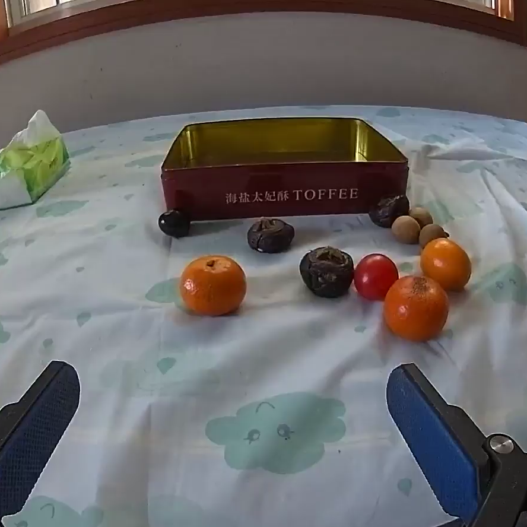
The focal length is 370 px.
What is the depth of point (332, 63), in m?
0.76
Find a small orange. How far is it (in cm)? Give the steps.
Pixel: (212, 285)
Edges: (178, 285), (245, 285)
Span in pixels = 245 - 178 = 67 px
Actual span ≈ 4.9 cm
Depth = focal length × actual span / span in pixels = 370 × 4.9 / 67 = 27.1 cm
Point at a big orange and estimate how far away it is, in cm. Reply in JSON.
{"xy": [445, 264], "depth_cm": 22.9}
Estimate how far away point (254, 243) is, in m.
0.33
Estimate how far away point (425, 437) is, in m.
0.08
